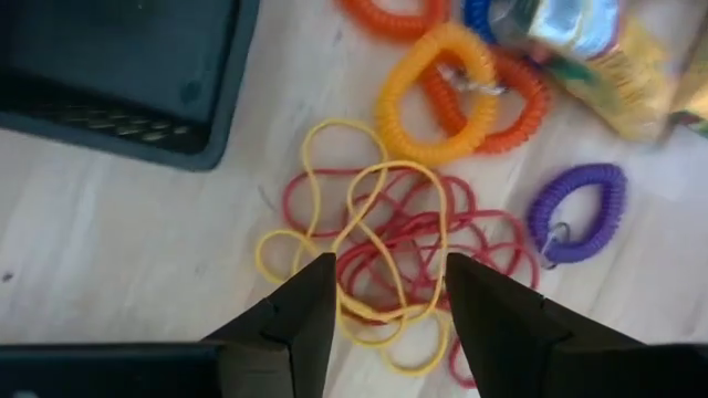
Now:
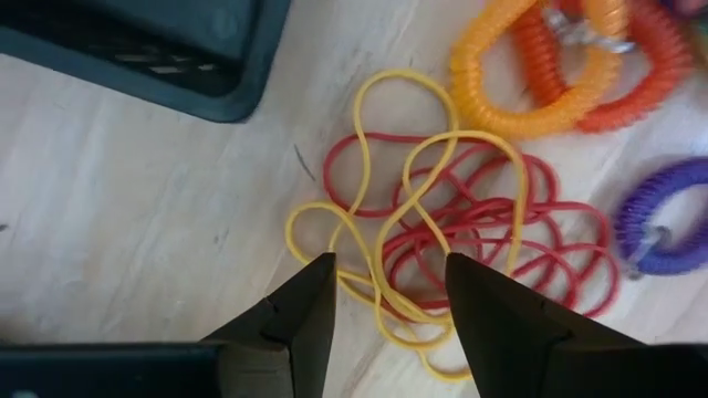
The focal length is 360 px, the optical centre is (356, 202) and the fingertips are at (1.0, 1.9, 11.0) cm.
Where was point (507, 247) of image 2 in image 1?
[439, 251]
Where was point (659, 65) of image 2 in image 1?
[530, 101]
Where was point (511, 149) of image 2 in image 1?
[431, 172]
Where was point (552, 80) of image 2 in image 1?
[455, 116]
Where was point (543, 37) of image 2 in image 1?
[442, 85]
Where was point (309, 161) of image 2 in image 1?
[270, 197]
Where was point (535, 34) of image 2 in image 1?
[436, 84]
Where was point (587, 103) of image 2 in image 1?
[480, 132]
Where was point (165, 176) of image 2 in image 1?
[150, 221]
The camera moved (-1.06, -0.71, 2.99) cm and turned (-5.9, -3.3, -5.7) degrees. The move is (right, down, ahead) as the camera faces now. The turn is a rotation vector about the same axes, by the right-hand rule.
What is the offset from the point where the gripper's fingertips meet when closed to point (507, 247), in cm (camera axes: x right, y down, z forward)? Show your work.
Same point in image 1: (439, 251)
Lens distortion: small
With the camera's turn undone = (439, 251) rotated by (5.9, 3.3, 5.7) degrees = (457, 223)
Shift in x = 457 − 507 = -50 px
Pixels from centre = 457 − 356 = 101 px
Depth = (focal length × move right − pixels from centre × move ahead) ÷ shift = (360 × (-1.06) − 101 × 2.99) ÷ (-50) = (-381.6 − 301.99) ÷ (-50) = -683.59 ÷ (-50) = 13.7 cm
Right of the camera = (x − centre x) × depth ÷ focal length = (507 − 356) × 13.7 ÷ 360 = 5.7 cm
Down from the camera = (y − centre y) × depth ÷ focal length = (247 − 202) × 13.7 ÷ 360 = 1.7 cm
From the fingertips = (right, down, depth) − fingertips = (5.7, 1.7, 13.7) − (1.0, 1.9, 11.0) = (4.7, -0.2, 2.7) cm
Between the fingers? no
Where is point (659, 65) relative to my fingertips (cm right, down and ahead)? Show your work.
Same point in image 1: (530, 101)
Lens distortion: small
With the camera's turn undone = (530, 101) rotated by (5.9, 3.3, 5.7) degrees = (575, 76)
Shift in x = 575 − 659 = -84 px
Pixels from centre = 575 − 356 = 219 px
Depth = (focal length × move right − pixels from centre × move ahead) ÷ shift = (360 × (-1.06) − 219 × 2.99) ÷ (-84) = (-381.6 − 654.81) ÷ (-84) = -1036.41 ÷ (-84) = 12.3 cm
Right of the camera ≈ 10.5 cm
Down from the camera ≈ -4.8 cm
From the fingertips = (right, down, depth) − fingertips = (10.5, -4.8, 12.3) − (1.0, 1.9, 11.0) = (9.5, -6.7, 1.3) cm
Between the fingers? no
